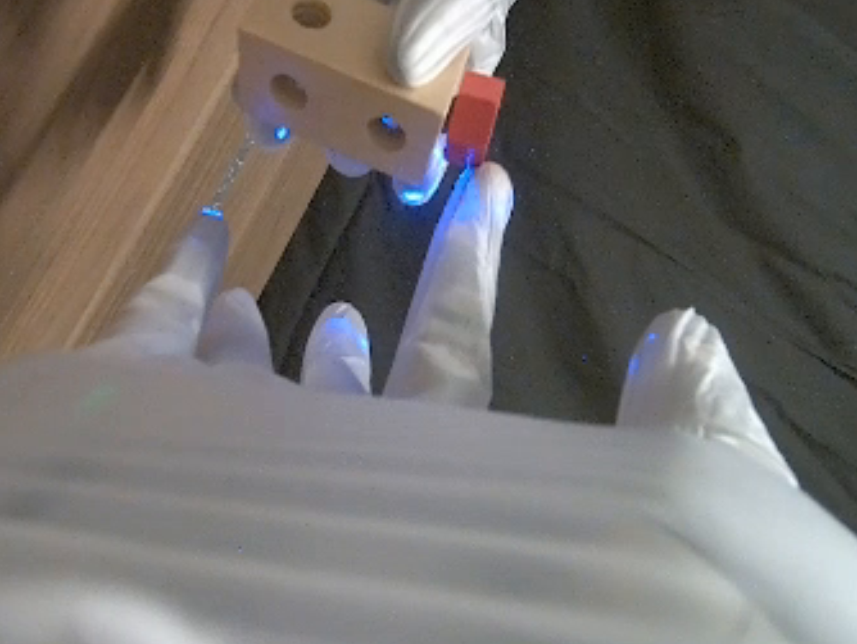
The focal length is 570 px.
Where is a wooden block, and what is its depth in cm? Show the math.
Pixel: (319, 88)
Opposite edges: (243, 28), (444, 113)
Apparent span = √((444 - 243)² + (113 - 28)²) = 218 px
Actual span ≈ 6.0 cm
Depth = focal length × actual span / apparent span = 570 × 6.0 / 218 = 15.7 cm
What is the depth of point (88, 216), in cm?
27.5
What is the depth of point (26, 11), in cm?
18.9
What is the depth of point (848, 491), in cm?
67.9
